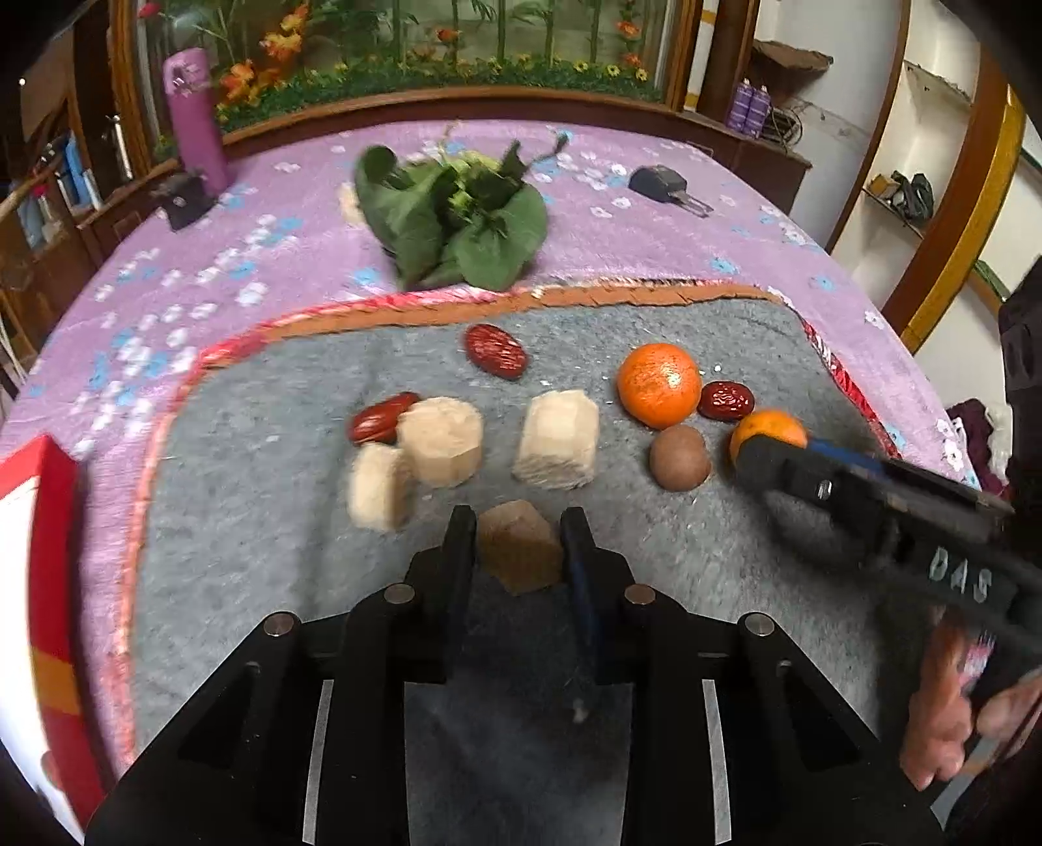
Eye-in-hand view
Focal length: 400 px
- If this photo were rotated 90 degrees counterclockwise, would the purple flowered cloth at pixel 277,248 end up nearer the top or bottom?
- bottom
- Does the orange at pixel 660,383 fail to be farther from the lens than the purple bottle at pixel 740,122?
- yes
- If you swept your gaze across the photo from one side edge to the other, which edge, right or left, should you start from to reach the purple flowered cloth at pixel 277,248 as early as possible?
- left
